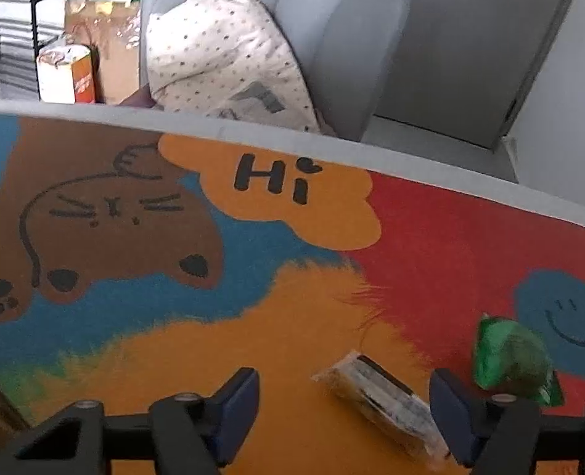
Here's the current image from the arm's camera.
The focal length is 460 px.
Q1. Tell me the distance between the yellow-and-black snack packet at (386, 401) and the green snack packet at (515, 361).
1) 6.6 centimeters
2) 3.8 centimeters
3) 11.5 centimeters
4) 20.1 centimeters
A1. 1

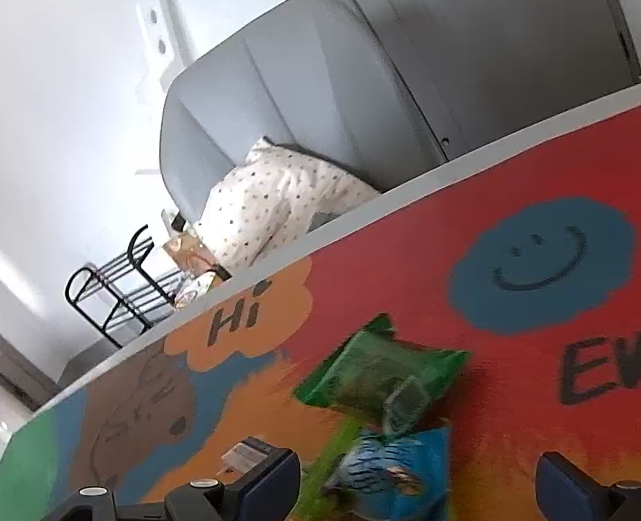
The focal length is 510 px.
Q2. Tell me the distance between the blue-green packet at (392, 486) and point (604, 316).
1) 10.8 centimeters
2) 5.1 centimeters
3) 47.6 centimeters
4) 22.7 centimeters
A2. 1

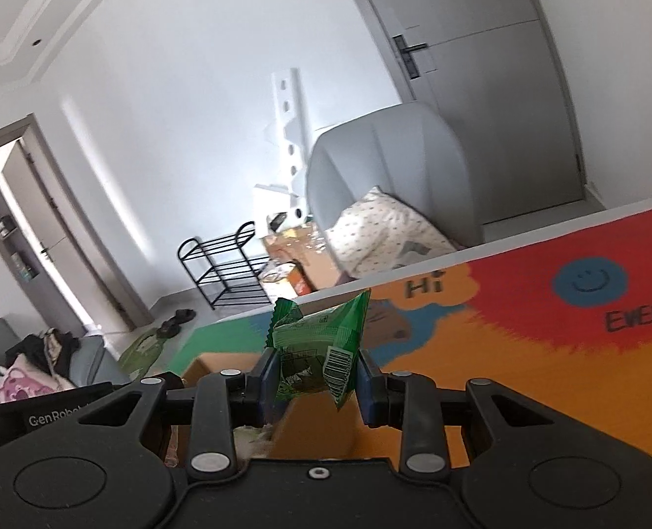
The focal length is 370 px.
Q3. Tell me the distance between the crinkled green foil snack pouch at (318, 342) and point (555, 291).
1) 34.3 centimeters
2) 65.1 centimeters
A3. 1

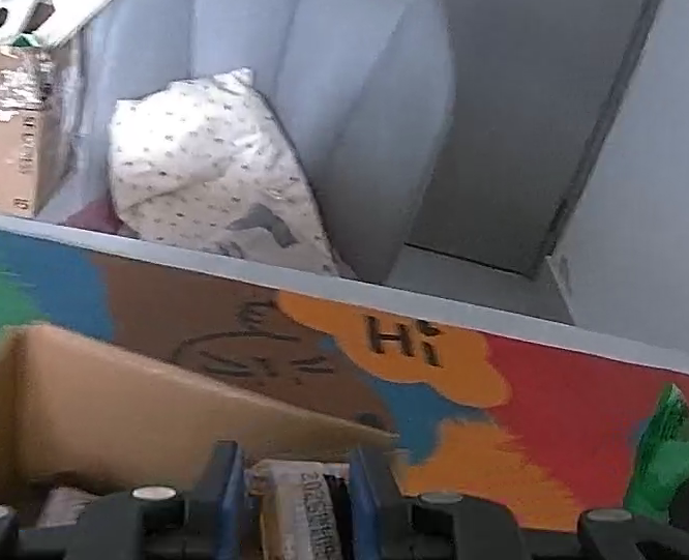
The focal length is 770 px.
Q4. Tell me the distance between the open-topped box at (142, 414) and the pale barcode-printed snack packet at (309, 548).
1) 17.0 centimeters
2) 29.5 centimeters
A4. 1

